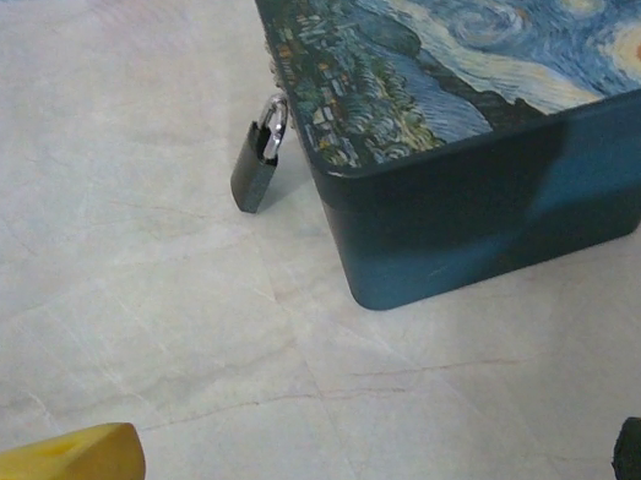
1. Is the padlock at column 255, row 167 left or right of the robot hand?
Left
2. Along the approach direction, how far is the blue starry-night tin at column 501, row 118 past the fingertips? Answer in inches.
2.7 inches
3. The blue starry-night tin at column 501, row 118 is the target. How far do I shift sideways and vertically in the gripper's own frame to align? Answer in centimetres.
Right: 3.4 centimetres, then up: 5.1 centimetres
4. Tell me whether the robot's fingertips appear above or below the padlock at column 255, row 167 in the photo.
Below
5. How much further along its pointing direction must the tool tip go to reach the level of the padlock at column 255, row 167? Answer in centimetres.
13.4 centimetres
